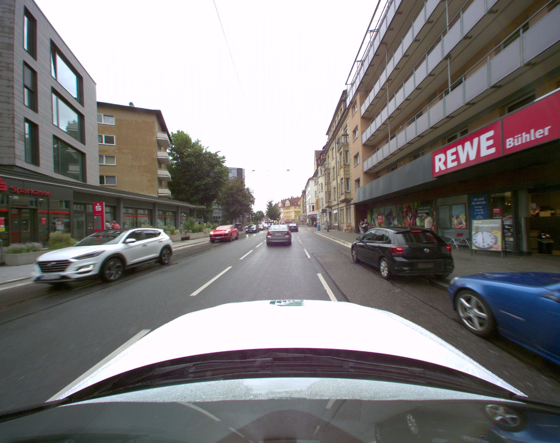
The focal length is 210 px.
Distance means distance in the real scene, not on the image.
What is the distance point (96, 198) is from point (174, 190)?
2440cm

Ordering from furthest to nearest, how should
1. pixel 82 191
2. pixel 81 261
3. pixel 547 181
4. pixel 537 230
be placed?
pixel 82 191
pixel 537 230
pixel 547 181
pixel 81 261

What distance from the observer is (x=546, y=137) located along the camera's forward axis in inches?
200

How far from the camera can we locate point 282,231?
1360 centimetres

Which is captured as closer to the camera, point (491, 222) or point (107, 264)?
point (107, 264)

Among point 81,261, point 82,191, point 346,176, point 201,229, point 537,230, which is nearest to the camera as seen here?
point 81,261

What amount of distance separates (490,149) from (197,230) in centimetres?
2752

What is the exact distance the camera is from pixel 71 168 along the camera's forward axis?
2705cm

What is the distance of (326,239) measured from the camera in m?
18.4

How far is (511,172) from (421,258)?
6.17 meters

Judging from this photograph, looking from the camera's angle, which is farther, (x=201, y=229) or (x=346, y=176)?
(x=201, y=229)

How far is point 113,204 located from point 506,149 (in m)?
25.3

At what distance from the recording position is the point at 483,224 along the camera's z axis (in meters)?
8.18

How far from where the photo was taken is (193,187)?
3860cm

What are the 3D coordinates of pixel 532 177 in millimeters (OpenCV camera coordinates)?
(8484, -1437, 7165)

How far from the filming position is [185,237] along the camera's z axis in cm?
2430

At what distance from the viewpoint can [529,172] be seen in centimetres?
720

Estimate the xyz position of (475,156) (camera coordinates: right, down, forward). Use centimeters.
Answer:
(645, -211, 705)

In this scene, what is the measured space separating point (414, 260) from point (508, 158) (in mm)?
4413

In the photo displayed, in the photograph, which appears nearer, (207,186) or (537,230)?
(537,230)

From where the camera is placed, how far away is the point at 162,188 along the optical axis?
3070 cm

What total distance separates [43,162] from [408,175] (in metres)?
23.4

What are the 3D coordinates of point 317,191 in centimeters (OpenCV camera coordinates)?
(861, -713, 5342)
